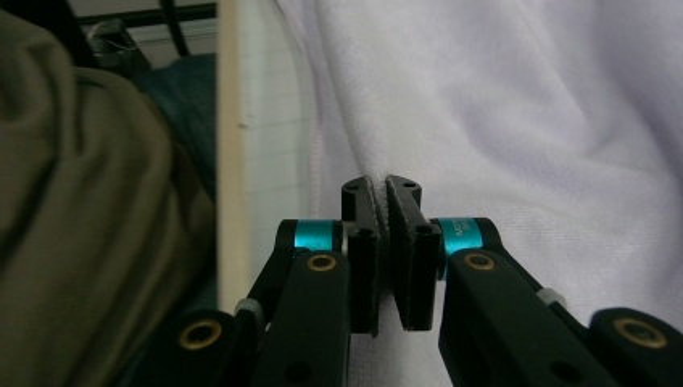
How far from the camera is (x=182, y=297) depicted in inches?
9.22

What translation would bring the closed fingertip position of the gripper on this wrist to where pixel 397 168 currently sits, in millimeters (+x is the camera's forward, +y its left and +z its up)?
(44, -16, 17)

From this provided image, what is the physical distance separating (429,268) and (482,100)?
138 millimetres

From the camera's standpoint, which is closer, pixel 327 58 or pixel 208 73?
pixel 327 58

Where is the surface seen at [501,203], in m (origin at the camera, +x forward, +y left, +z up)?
(0.165, -0.076, -0.005)

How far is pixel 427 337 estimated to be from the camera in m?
0.110

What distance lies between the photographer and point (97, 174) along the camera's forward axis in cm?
20.7

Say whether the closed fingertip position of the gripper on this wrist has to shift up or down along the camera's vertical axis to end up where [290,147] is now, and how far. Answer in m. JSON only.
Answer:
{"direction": "up", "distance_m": 0.029}

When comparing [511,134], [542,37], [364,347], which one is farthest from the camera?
[542,37]

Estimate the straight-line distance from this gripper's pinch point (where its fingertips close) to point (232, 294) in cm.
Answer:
6.3

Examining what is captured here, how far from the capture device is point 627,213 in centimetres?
16.6

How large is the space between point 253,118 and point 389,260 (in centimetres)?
11.6

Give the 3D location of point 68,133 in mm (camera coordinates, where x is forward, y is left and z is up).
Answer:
(208, 163, 36)

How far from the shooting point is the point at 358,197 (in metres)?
0.104

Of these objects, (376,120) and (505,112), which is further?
(505,112)

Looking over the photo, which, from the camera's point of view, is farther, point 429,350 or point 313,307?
point 429,350

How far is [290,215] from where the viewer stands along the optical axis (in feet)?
0.498

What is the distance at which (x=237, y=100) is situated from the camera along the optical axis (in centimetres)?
19.2

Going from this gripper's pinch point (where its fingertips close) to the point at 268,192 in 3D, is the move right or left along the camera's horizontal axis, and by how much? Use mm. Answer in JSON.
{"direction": "left", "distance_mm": 42}

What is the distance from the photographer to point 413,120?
0.174m

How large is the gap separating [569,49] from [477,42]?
2.27 inches

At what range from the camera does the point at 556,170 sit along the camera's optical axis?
0.173 m

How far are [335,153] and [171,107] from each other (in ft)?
0.717

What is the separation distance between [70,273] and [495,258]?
0.689 ft

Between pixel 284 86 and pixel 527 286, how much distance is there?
0.167 metres

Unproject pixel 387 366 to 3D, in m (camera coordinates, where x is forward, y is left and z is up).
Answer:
(0.101, -0.013, -0.051)

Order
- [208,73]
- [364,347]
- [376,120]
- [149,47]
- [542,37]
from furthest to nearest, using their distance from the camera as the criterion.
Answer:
[149,47] → [208,73] → [542,37] → [376,120] → [364,347]
